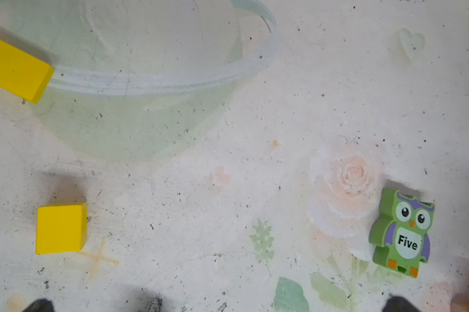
Measure the width of the yellow cube near 62,221 from the image. (in cm) Reply in plain English.
It measures about 3.3 centimeters.
